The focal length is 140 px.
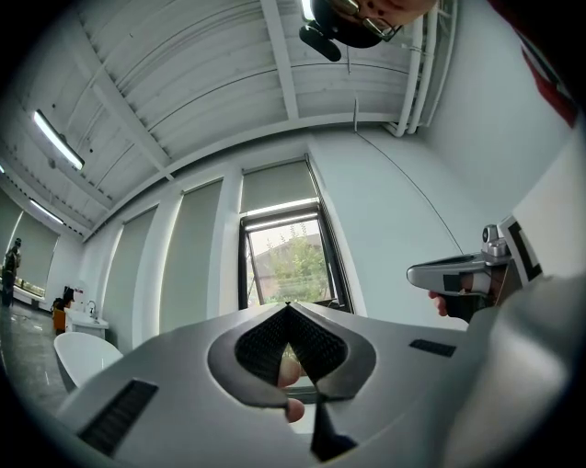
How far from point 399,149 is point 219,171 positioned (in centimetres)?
193.8

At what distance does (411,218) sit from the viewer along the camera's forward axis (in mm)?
745

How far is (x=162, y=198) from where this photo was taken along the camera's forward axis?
1.345m

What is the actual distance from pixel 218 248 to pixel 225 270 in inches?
5.89

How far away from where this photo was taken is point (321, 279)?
1175 mm

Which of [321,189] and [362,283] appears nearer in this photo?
[362,283]

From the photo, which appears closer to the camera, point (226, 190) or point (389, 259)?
point (389, 259)

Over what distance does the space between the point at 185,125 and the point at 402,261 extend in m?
2.255

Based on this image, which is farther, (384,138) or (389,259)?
(384,138)

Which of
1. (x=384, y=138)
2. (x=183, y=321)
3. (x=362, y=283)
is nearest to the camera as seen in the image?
(x=362, y=283)

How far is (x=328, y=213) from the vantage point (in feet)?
3.496

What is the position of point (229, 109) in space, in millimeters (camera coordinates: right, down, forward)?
(-636, -1262, 1045)

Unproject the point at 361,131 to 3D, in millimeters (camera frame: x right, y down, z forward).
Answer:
(777, -1159, 1277)

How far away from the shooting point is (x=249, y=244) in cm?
126.2

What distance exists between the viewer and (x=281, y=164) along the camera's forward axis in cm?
140.5

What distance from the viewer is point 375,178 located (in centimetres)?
92.8

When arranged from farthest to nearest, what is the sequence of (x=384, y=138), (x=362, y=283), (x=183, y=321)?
(x=384, y=138) → (x=183, y=321) → (x=362, y=283)

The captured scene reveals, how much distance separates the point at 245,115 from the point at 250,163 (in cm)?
52.0

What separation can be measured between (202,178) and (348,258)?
1.719 meters

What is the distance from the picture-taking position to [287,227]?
1299mm

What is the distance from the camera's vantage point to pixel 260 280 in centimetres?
123.1

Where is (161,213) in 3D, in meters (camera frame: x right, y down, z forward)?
(-1.520, -0.236, 1.231)

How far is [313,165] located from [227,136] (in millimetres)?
995
